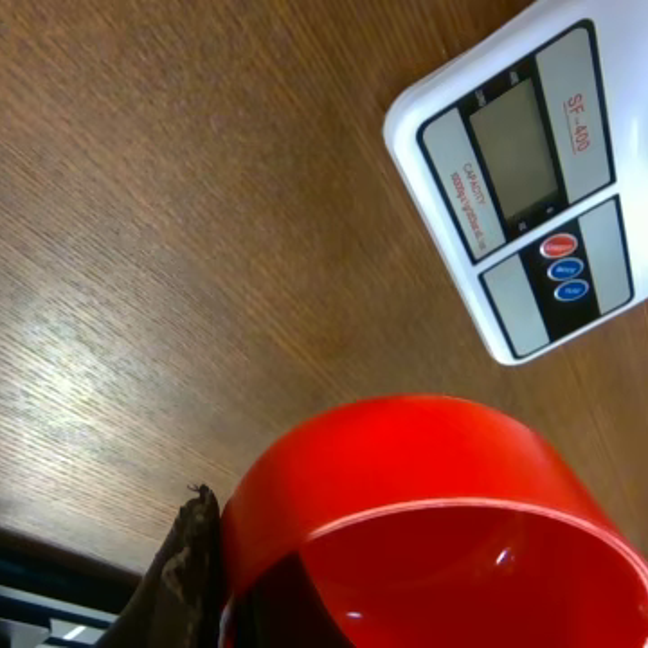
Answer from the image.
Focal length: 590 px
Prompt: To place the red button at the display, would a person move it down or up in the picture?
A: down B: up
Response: B: up

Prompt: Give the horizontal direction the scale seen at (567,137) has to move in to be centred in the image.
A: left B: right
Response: A: left

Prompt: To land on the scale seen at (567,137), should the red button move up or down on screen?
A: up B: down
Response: A: up

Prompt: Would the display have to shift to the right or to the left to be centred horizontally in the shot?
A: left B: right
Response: A: left

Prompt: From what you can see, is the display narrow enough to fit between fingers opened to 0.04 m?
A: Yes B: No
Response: A: Yes

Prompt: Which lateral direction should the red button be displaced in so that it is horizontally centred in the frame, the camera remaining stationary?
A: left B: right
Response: A: left

